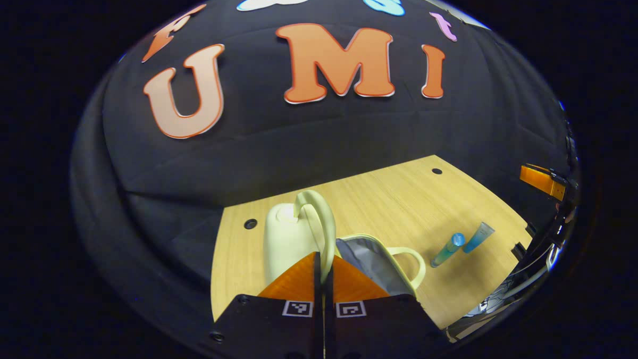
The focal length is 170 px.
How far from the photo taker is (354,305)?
0.202ft

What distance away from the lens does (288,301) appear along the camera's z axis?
66mm

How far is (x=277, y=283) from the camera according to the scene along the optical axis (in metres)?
0.087

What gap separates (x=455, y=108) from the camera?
1.287ft

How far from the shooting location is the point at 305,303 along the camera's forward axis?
66mm

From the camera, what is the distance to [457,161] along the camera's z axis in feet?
1.715
